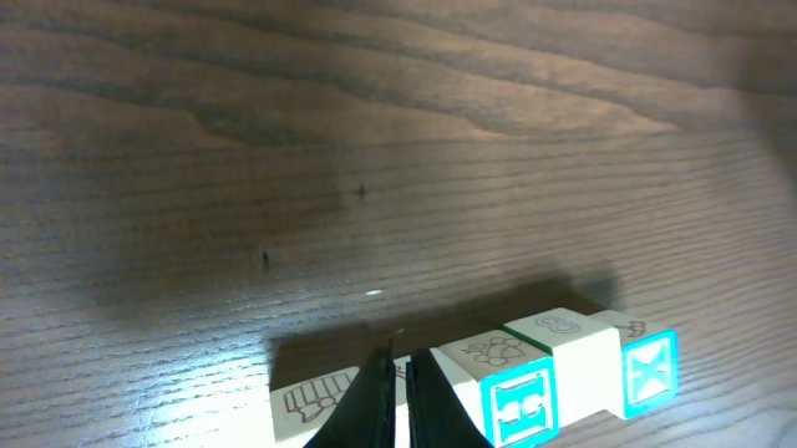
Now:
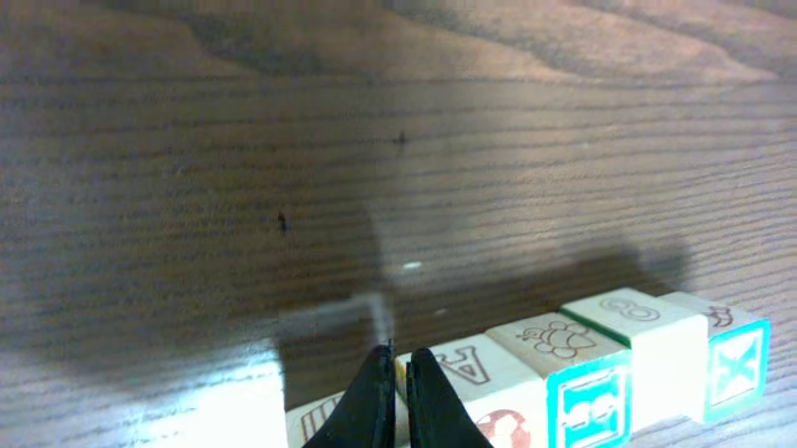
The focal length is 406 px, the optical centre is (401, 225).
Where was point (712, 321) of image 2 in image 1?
[627, 332]
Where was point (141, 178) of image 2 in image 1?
[154, 229]
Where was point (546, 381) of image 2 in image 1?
[479, 384]
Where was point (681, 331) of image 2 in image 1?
[596, 341]
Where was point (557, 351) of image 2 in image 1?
[491, 360]
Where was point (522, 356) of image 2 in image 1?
[463, 365]
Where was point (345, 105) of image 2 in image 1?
[315, 166]
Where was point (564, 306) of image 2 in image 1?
[506, 324]
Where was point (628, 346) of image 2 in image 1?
[550, 354]
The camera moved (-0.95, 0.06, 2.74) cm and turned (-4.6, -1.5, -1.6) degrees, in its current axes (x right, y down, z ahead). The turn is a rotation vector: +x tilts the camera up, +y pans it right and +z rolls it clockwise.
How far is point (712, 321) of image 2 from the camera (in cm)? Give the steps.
Match in image 1: (627, 332)
Lens distortion: small
Corrected for the turn = (627, 332) rotated by (4.6, 1.5, 1.6) degrees = (634, 305)
Parallax in x = 634 - 712 = -78 px
Pixels from centre = 634 - 401 = 233 px
Depth = (focal length * move right - pixels from centre * move ahead) / parallax = (406 * (-0.95) - 233 * 2.74) / (-78) = (-385.7 - 638.42) / (-78) = -1024.12 / (-78) = 13.1 cm
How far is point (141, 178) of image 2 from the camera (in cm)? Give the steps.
Match in image 1: (154, 229)
Lens distortion: small
Corrected for the turn = (154, 229) rotated by (4.6, 1.5, 1.6) degrees = (168, 190)
Parallax in x = 168 - 141 = 27 px
Pixels from centre = 168 - 401 = -233 px
Depth = (focal length * move right - pixels from centre * move ahead) / parallax = (406 * (-0.95) - (-233) * 2.74) / 27 = (-385.7 - (-638.42)) / 27 = 252.72 / 27 = 9.4 cm
